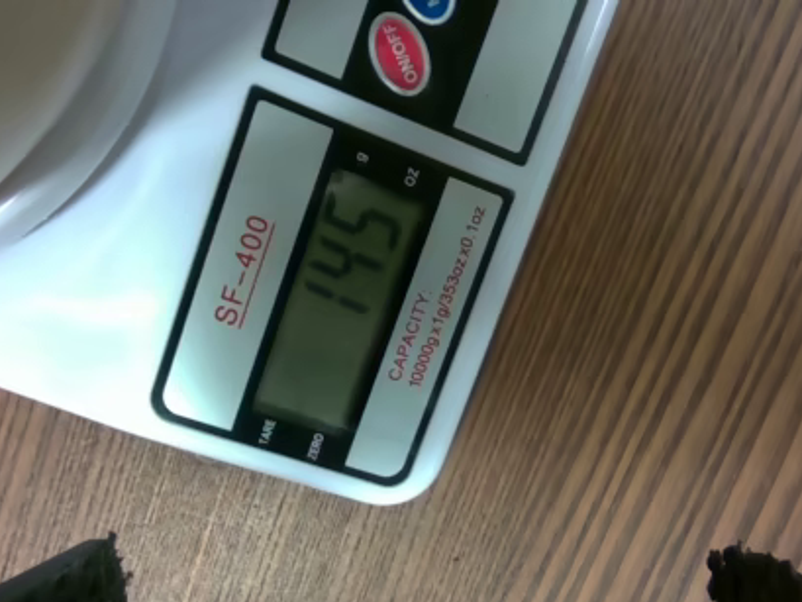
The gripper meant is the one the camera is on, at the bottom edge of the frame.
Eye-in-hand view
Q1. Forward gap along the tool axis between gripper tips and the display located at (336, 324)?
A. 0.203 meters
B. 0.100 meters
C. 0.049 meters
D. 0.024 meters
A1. C

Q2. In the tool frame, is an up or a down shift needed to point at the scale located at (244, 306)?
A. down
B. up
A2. B

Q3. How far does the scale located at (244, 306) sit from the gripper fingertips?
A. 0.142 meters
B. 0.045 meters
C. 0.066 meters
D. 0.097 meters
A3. C

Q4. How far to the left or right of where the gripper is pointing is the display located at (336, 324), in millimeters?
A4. 20 millimeters left

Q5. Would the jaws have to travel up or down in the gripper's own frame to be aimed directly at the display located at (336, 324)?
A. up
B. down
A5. A

